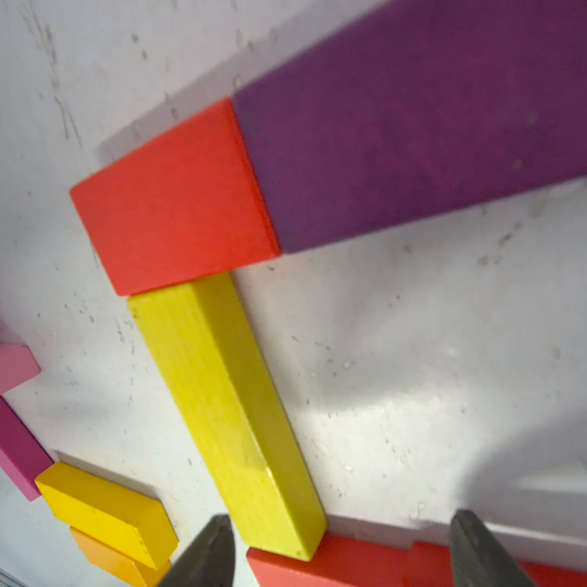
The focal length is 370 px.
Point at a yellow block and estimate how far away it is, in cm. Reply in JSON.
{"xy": [193, 324], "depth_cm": 9.5}
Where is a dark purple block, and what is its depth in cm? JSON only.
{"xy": [457, 104], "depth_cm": 5.2}
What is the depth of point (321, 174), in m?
0.065
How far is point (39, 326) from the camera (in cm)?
16.5
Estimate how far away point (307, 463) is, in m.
0.121
